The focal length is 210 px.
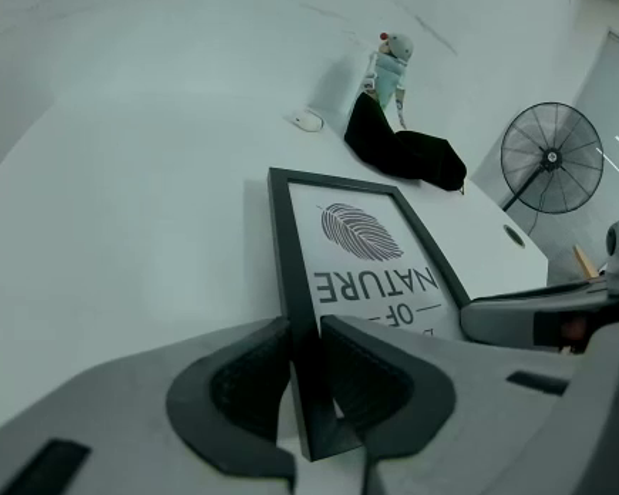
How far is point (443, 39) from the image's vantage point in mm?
403

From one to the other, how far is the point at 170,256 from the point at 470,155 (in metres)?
1.602

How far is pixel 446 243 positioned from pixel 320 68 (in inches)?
17.08

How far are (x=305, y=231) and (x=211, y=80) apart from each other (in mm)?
374

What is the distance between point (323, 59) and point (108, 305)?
53.6 centimetres

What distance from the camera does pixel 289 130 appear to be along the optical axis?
31.8cm

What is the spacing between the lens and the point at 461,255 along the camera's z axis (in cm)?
26.0

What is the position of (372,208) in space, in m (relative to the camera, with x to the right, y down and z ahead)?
(0.062, -0.038, 0.206)

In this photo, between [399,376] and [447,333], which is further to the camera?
[447,333]

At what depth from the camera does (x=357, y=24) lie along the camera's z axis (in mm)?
312

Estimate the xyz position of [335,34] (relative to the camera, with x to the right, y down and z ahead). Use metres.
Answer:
(0.061, -0.441, 0.318)

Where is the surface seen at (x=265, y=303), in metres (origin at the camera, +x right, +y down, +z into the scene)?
(-0.029, 0.039, 0.144)

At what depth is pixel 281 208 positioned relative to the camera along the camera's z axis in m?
0.162

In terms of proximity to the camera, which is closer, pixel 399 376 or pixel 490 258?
pixel 399 376

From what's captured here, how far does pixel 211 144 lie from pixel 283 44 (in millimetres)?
284

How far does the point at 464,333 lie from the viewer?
156 millimetres

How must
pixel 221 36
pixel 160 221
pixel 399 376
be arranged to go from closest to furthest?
pixel 399 376 < pixel 160 221 < pixel 221 36

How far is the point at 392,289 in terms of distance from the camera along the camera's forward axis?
0.158 metres

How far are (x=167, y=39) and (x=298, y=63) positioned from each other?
259mm

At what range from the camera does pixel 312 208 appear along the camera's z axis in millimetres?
179

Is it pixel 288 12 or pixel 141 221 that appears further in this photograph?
pixel 288 12

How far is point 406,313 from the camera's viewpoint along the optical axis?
15.1cm

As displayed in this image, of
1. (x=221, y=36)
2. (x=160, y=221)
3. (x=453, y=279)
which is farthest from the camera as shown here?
(x=221, y=36)
